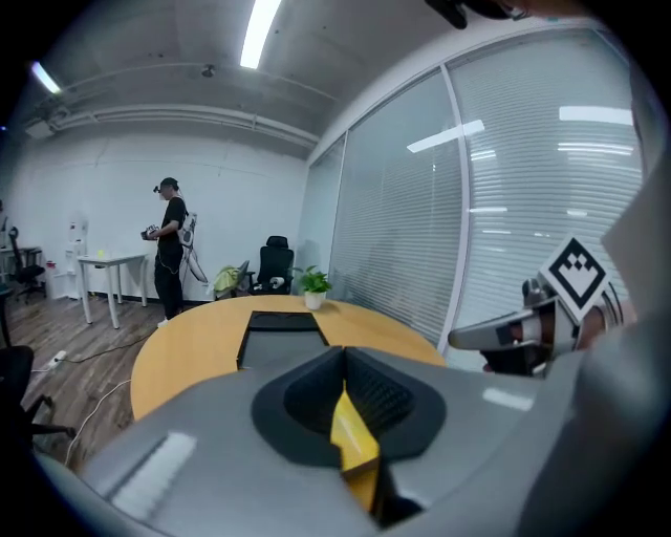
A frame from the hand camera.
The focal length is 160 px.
Depth check: which is nearer the camera, the point at x=470, y=336 or the black lid located at x=278, y=333?
Answer:
point at x=470, y=336
Depth check: which is nearer the camera, the point at x=247, y=156 or the point at x=373, y=160?
Answer:
point at x=373, y=160
Depth check: which is nearer the camera, the point at x=217, y=321 or the point at x=339, y=288?
Answer:
point at x=217, y=321
